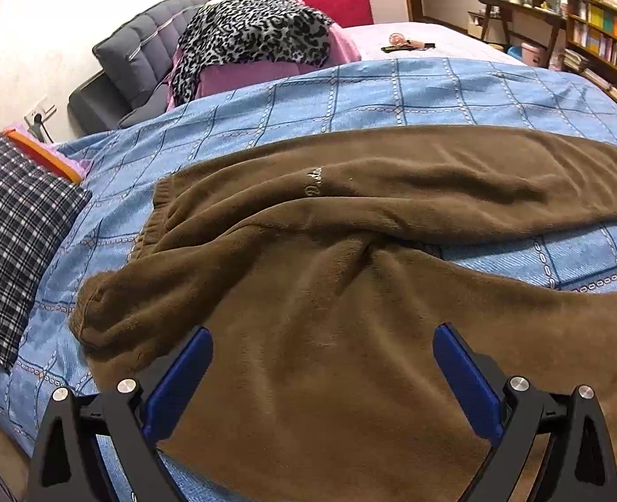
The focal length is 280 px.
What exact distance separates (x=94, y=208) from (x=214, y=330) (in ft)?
1.566

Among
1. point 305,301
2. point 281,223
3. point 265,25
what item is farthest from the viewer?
point 265,25

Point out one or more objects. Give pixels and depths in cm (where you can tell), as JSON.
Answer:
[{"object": "black-and-white plaid pillow", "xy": [9, 230]}, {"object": "blue checked bedspread", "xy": [371, 96], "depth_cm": 46.1}, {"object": "brown fleece pants", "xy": [334, 311], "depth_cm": 22.9}, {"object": "grey padded headboard", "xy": [142, 57], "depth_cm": 91.6}]

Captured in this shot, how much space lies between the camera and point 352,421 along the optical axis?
0.170 meters

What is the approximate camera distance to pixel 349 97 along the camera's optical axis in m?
0.478

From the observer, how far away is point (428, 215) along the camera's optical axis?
0.244 m

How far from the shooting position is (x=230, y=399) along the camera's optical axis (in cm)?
19.6

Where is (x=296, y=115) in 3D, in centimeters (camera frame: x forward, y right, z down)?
(48.3, -2.6, -25.9)

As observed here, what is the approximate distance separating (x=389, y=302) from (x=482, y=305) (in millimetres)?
84

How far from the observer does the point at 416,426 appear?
0.510 feet

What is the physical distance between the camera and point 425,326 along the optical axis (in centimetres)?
20.3

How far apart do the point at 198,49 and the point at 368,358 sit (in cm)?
138.4

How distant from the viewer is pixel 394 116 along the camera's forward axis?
0.422m

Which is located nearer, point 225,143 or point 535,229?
point 535,229

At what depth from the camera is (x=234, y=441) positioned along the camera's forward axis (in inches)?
6.79

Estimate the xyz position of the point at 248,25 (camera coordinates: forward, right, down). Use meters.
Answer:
(0.743, -0.234, -0.831)

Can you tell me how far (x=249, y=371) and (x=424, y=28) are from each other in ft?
8.381

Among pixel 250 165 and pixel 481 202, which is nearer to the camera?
pixel 481 202
